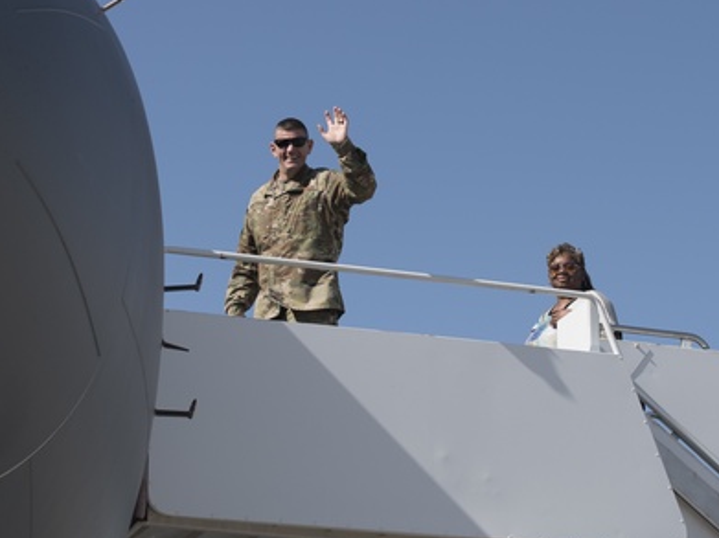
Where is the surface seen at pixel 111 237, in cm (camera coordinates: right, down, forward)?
(-56, -7, 410)

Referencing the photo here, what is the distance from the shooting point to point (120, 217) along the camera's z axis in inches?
164

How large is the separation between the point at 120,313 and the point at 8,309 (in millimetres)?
448

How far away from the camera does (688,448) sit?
1075 centimetres

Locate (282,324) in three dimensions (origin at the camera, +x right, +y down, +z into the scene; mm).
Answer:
(-399, 283, 9455)

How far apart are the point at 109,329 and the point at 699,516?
6934 millimetres

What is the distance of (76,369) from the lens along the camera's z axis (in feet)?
13.3

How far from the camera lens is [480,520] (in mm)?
9289

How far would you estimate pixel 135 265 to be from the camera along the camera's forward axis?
4.28 metres

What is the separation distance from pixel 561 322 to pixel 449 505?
208cm

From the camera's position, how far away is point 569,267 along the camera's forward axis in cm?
1166

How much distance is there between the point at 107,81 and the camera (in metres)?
4.26

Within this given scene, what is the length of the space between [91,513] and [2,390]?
652mm

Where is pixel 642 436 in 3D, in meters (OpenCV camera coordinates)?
(1.51, 0.89, 9.86)

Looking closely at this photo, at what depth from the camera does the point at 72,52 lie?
4.11 m

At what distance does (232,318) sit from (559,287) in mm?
3149

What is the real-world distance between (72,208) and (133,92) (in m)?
0.63

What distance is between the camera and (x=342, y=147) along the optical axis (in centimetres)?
1017
